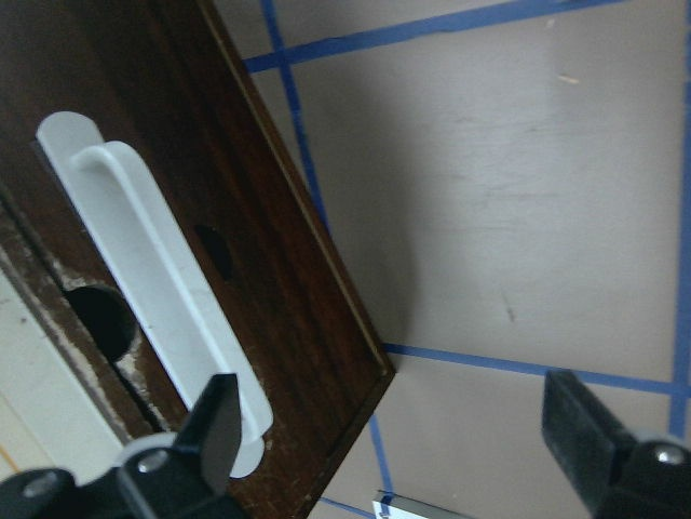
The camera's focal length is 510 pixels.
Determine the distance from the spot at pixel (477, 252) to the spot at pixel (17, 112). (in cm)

That's roughly 26.9 centimetres.

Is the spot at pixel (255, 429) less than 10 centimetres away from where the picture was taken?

No

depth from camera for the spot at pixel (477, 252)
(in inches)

That's 13.5 inches.

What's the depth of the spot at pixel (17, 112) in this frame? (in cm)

It's 22.3 centimetres away.

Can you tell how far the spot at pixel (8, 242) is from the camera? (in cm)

About 21.3 centimetres.

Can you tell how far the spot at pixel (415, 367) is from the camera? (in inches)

About 16.5 inches from the camera.

